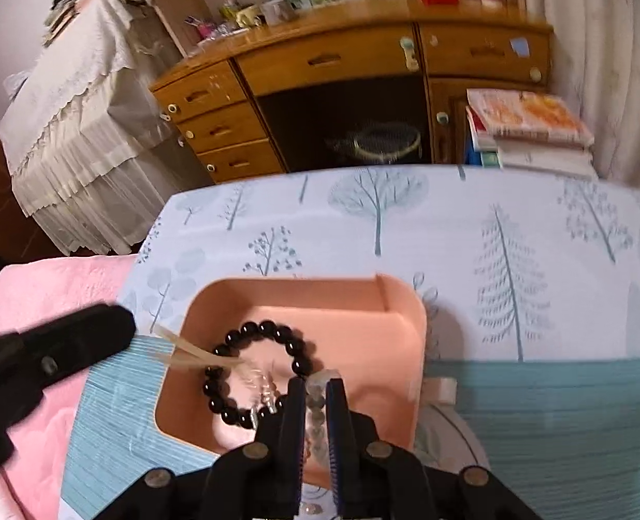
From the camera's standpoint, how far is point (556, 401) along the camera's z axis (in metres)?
0.15

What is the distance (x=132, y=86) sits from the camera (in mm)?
883

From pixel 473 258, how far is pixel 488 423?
0.13m

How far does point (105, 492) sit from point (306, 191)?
38.8 centimetres

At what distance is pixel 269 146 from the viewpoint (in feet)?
3.33

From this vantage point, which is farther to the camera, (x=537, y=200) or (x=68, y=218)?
(x=68, y=218)

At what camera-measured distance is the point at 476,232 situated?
0.823 feet

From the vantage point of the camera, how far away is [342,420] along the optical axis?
87mm

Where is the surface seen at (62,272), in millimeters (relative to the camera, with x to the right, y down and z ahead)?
(-747, 5, 702)

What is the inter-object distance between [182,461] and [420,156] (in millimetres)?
1100

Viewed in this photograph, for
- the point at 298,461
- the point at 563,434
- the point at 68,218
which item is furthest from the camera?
the point at 68,218

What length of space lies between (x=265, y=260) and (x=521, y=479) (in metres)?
0.28

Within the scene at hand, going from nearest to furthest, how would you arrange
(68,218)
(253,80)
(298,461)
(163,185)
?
(298,461), (253,80), (163,185), (68,218)

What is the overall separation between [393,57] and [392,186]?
582 millimetres

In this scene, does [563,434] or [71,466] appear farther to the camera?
[71,466]

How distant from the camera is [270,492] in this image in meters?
0.06

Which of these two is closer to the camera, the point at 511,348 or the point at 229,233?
the point at 511,348

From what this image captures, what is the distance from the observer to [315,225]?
0.31m

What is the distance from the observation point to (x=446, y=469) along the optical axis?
0.508ft

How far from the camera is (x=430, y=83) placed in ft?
2.30

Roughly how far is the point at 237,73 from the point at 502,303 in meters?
0.91

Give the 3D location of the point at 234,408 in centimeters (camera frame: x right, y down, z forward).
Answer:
(-6.4, 10.9, 20.9)

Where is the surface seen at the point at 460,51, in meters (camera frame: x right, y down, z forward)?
(0.336, -0.524, 0.598)
